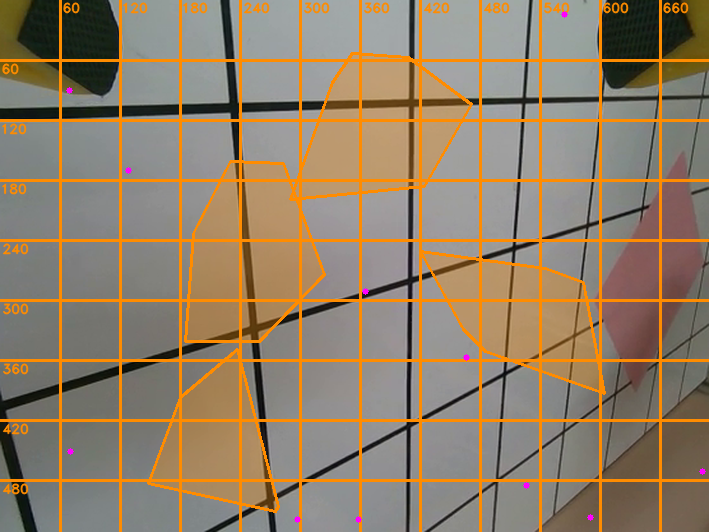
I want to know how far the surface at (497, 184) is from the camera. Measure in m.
0.322m

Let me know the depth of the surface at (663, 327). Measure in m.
0.572m

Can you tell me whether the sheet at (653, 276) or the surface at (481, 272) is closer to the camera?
the surface at (481, 272)

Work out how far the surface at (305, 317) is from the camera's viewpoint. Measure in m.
0.256m

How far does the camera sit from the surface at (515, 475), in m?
0.431m

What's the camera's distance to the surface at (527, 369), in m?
0.402m

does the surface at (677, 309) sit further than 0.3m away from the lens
yes

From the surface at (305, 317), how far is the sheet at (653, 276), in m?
0.428m

